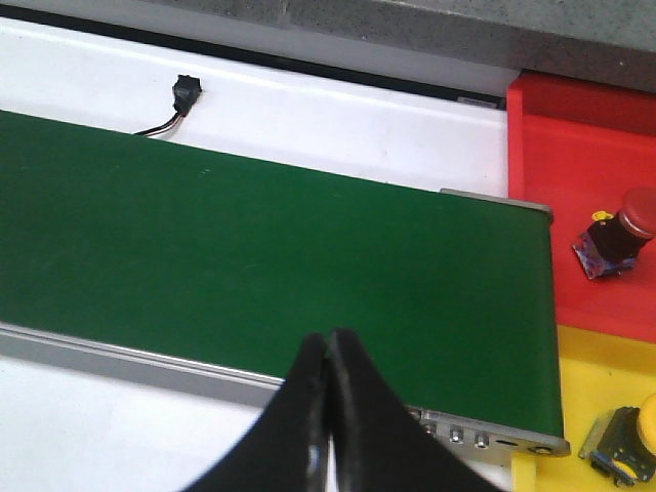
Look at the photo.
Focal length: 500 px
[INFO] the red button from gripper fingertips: 0.312m
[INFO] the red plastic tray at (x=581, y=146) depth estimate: 0.476m
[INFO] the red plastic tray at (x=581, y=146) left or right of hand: right
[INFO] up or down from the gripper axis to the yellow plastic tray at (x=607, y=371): down
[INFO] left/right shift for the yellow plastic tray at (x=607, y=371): 0.194m right
